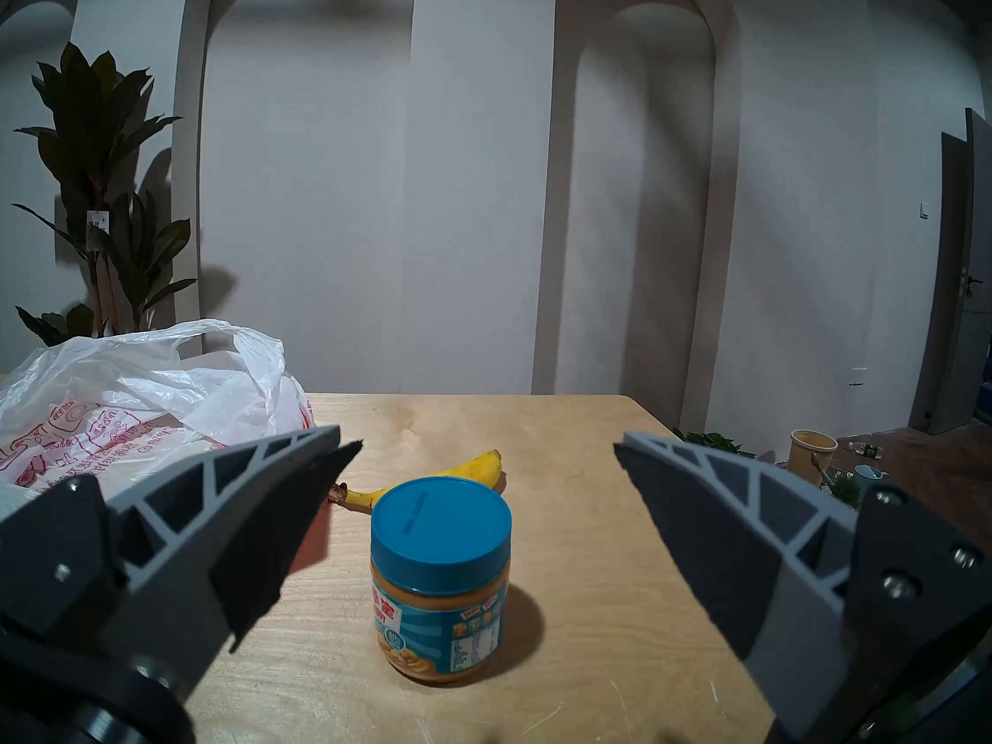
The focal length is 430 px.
1. length the jar at [437, 530] please
Approximately 108 millimetres.
2. Please work out how wide the jar at [437, 530] is.
Best guess: 67 millimetres.
3. Measure the straight-line distance from the banana at [492, 470] to the jar at [437, 530].
Straight line: 180 millimetres.
